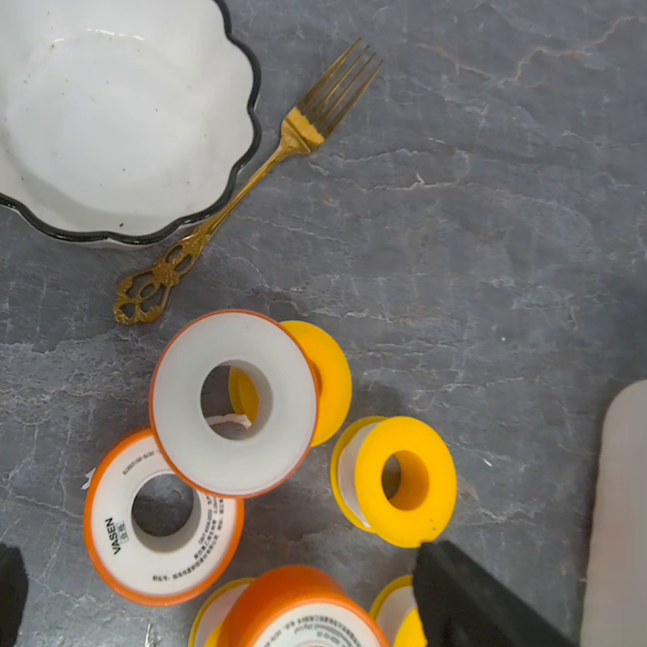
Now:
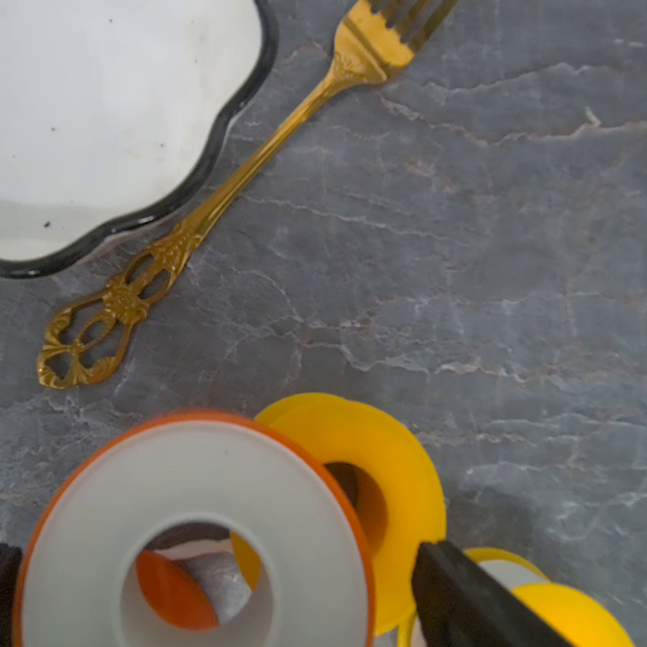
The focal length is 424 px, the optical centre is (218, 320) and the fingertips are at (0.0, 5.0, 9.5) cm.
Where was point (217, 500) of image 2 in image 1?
[243, 350]
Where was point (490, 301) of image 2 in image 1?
[371, 278]
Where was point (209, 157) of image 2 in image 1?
[229, 190]
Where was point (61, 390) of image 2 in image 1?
[127, 326]
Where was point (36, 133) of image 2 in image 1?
[113, 171]
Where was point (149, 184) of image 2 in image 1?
[182, 204]
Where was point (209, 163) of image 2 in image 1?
[229, 193]
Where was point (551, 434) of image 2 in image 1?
[407, 351]
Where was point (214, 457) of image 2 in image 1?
[240, 330]
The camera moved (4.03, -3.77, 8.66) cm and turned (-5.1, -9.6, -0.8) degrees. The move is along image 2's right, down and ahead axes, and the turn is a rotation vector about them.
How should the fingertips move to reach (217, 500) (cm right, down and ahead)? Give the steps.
Match in image 1: (243, 350)
Lens distortion: small
Without the rotation = (243, 350) rotated by (5.1, 9.6, 0.8) degrees = (315, 313)
Disparity in y = 313 − 500 = -187 px
Pixels from centre = 313 − 320 = -7 px
Depth = (focal length × move down − pixels from centre × move ahead) ÷ disparity = (424 × (-3.77) − (-7) × 8.66) ÷ (-187) = (-1598.48 − (-60.62)) ÷ (-187) = -1537.86 ÷ (-187) = 8.2 cm
Right of the camera ≈ 0.0 cm
Down from the camera ≈ 3.3 cm
From the fingertips = (right, down, depth) − fingertips = (0.0, 3.3, 8.2) − (0.0, 5.0, 9.5) = (0.0, -1.7, -1.3) cm
Between the fingers? no
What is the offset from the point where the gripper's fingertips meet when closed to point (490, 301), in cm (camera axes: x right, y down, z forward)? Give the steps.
Match in image 1: (371, 278)
Lens distortion: small
Without the rotation = (371, 278) rotated by (5.1, 9.6, 0.8) degrees = (461, 237)
Disparity in y = 237 − 301 = -64 px
Pixels from centre = 237 − 320 = -83 px
Depth = (focal length × move down − pixels from centre × move ahead) ÷ disparity = (424 × (-3.77) − (-83) × 8.66) ÷ (-64) = (-1598.48 − (-718.78)) ÷ (-64) = -879.7 ÷ (-64) = 13.7 cm
Right of the camera = (x − centre x) × depth ÷ focal length = (490 − 218) × 13.7 ÷ 424 = 8.8 cm
Down from the camera = (y − centre y) × depth ÷ focal length = (301 − 320) × 13.7 ÷ 424 = -0.6 cm
From the fingertips = (right, down, depth) − fingertips = (8.8, -0.6, 13.7) − (0.0, 5.0, 9.5) = (8.8, -5.6, 4.2) cm
Between the fingers? no
